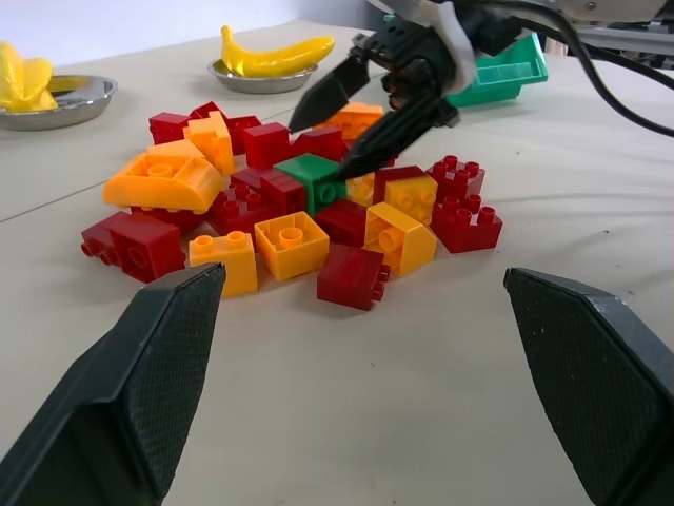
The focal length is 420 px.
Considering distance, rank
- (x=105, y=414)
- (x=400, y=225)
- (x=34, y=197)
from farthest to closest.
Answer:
(x=34, y=197), (x=400, y=225), (x=105, y=414)

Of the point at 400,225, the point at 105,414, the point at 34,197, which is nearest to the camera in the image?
the point at 105,414

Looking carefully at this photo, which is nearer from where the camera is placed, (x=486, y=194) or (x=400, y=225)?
(x=400, y=225)

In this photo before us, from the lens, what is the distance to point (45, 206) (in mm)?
292

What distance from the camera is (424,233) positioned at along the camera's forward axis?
233 millimetres

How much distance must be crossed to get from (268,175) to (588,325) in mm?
223

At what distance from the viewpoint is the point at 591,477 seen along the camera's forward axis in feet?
0.222

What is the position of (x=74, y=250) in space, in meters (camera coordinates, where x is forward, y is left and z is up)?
(0.249, 0.158, 0.002)

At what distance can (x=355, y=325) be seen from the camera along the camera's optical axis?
0.208 meters

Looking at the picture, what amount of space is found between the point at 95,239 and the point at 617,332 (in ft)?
0.779

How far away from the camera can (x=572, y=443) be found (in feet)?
0.239

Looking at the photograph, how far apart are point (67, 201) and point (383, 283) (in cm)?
23.8

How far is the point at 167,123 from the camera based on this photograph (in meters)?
0.335

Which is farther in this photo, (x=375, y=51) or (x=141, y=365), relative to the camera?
(x=375, y=51)

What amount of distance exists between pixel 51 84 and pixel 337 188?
39.6cm

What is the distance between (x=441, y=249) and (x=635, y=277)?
0.368 feet

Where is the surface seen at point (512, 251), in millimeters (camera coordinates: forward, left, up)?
(263, -111, 2)

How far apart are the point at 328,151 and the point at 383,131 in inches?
2.61

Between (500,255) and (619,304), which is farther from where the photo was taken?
(500,255)

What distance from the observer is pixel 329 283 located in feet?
0.702

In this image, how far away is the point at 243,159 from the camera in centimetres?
34.3

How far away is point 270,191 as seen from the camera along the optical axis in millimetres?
261

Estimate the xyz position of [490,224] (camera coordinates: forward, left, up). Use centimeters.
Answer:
(25.1, -9.3, 1.8)
